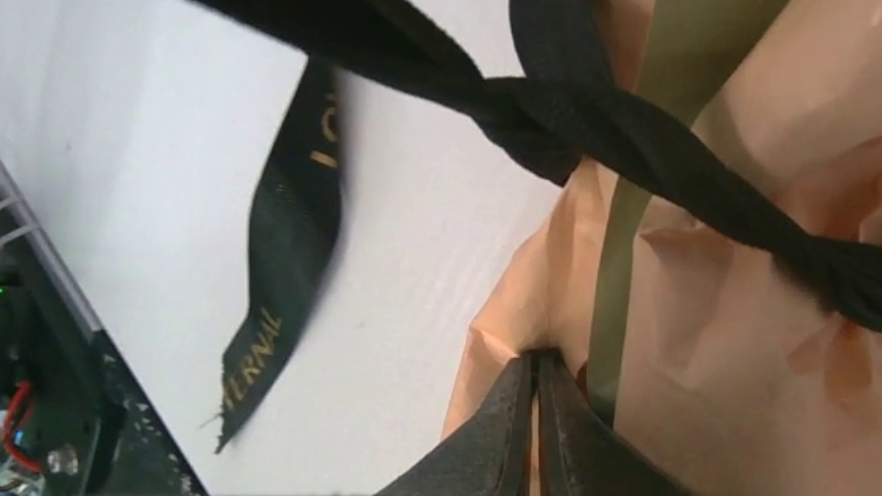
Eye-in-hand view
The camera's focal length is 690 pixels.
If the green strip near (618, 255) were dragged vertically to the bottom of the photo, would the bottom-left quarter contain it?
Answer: no
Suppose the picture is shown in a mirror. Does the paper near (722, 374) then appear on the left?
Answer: yes
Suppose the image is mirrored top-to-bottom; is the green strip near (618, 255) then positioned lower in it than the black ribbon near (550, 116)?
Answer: no
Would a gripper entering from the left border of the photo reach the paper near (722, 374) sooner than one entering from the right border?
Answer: no
